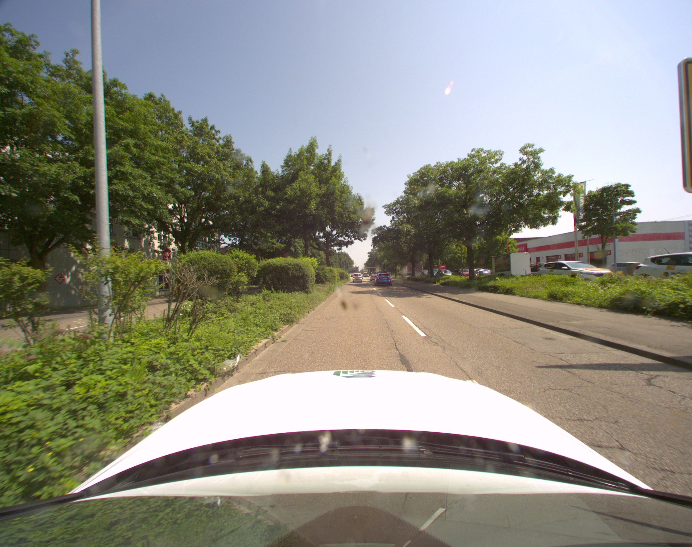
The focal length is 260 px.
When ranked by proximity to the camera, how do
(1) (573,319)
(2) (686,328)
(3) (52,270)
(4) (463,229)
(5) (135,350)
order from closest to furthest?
(5) (135,350)
(3) (52,270)
(2) (686,328)
(1) (573,319)
(4) (463,229)

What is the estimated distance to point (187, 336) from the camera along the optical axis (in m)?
4.30

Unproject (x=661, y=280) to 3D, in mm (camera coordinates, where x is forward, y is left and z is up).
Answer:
(8563, -10268, -290)

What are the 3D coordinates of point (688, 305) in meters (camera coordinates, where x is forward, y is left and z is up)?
(6.41, -8.34, -0.83)

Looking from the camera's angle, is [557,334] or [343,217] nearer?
[557,334]

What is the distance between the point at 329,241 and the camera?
103 feet

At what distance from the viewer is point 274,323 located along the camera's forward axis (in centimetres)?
654

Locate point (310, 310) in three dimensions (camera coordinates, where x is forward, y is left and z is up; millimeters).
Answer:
(10250, 1579, -1507)

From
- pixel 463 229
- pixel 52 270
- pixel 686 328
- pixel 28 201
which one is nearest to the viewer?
pixel 52 270

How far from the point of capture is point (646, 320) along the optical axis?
6581 millimetres

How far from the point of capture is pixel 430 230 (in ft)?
84.8

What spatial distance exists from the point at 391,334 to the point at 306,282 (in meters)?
7.36

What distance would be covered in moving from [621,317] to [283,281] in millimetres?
12385

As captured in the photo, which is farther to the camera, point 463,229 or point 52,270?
point 463,229

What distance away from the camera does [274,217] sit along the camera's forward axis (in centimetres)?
1900

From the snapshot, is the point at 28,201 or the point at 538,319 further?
the point at 28,201

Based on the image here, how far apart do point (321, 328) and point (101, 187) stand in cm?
526

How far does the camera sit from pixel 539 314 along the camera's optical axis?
8.34 meters

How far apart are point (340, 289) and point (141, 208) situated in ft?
53.2

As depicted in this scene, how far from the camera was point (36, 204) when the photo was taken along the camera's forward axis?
490 inches

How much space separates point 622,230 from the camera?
2279 cm

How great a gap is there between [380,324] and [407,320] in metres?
1.18

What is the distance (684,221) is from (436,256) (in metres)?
34.7
